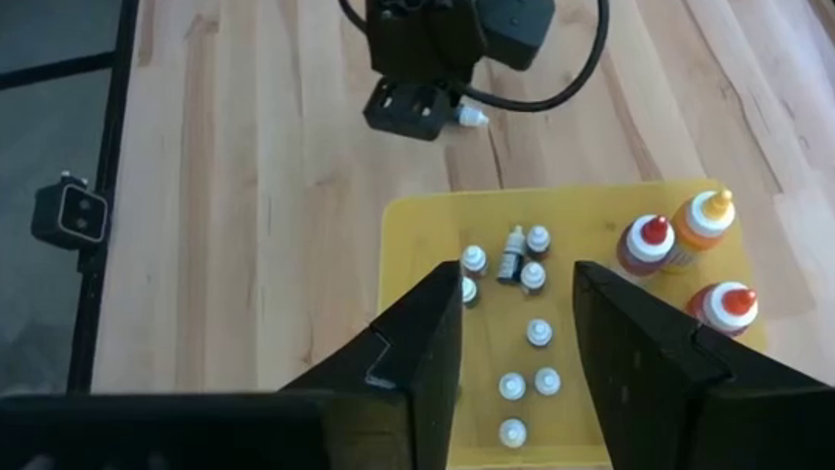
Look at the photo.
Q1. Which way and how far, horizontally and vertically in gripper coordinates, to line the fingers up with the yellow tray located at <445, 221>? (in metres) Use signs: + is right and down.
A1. [-0.041, 0.115]

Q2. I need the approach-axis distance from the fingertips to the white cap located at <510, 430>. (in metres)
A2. 0.162

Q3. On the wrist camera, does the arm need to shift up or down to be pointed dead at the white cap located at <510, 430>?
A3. down

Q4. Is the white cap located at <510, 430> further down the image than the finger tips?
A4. yes

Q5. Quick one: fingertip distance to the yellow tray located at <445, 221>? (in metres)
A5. 0.333

